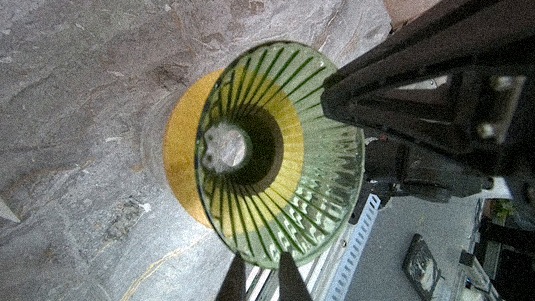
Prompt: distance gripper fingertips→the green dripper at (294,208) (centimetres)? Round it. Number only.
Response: 5

